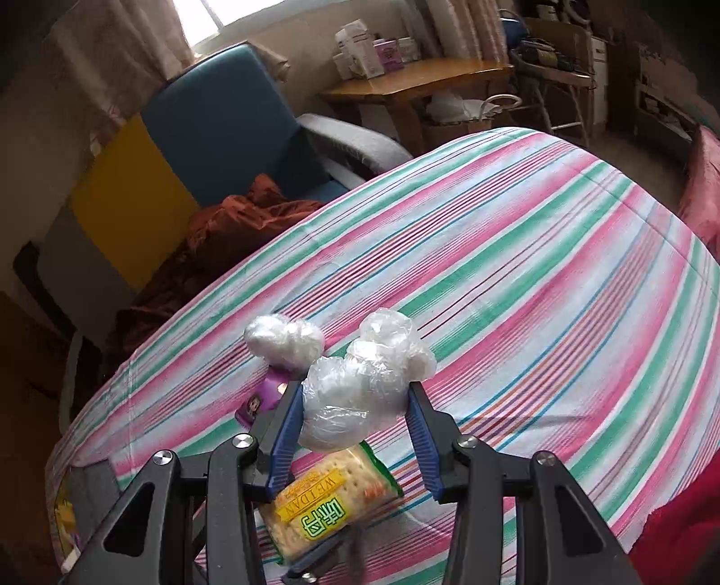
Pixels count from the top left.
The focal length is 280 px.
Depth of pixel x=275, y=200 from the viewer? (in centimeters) It's roughly 55.4 cm from the lens.
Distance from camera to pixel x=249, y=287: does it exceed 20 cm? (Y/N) Y.
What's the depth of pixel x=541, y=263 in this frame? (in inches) Roughly 7.8 in from the viewpoint.
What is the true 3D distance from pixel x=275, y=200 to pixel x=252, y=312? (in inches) roughly 14.6 in
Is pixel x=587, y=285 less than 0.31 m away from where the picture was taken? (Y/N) Y.
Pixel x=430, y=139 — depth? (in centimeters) The camera is 65.4 cm from pixel x=430, y=139.
